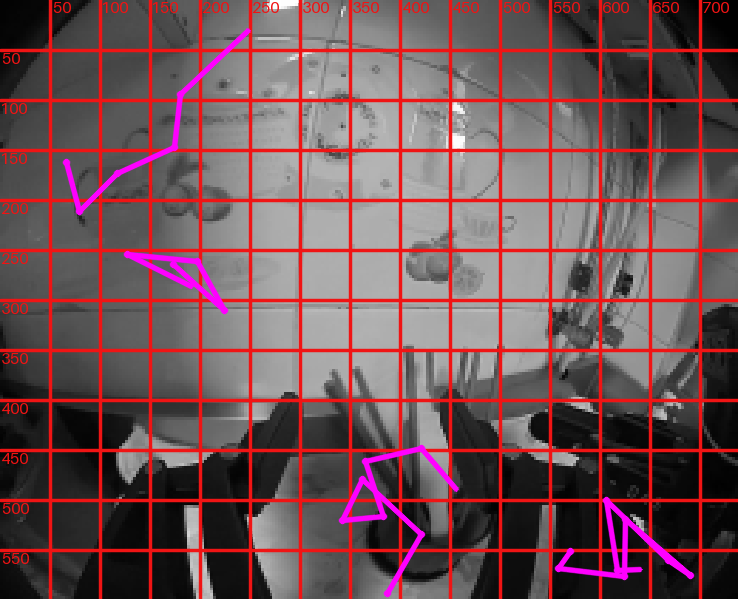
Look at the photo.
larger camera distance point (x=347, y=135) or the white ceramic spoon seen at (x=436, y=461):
the white ceramic spoon seen at (x=436, y=461)
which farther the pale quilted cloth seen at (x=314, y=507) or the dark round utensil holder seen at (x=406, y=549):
the pale quilted cloth
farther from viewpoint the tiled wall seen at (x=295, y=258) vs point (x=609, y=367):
point (x=609, y=367)
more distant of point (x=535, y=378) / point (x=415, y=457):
point (x=535, y=378)
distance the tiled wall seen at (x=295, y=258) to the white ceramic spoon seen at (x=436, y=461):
8.6 inches
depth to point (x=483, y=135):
9.0 inches
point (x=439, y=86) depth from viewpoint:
7.6 inches
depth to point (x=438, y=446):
9.2 inches
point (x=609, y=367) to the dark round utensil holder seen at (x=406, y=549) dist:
22.8 inches
